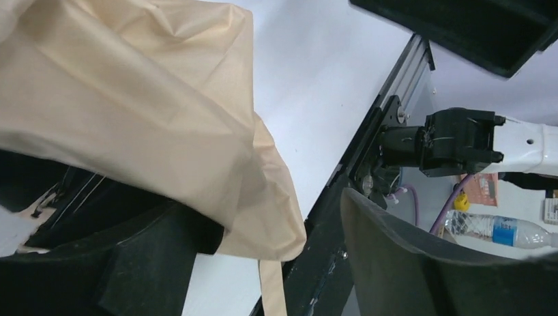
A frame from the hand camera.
Prompt: Is point 314,129 less than 20 centimeters away from where the picture was taken?
Response: No

Prompt: Point 292,218 from the fabric at 127,107, distance?
Response: 12.8 centimeters

Prompt: What distance separates point 409,61 from the camera?
Response: 55.8 centimeters

Prompt: Range to the fabric at 127,107?
Response: 9.9 centimeters

Prompt: Distance of point 497,289 from the lens?
Response: 4.7 centimeters

Prompt: Point 471,149 is how far from the camera?
Response: 34.4 centimeters

Prompt: Relative to the camera, is point 292,218 farther off than point 234,191?
Response: Yes

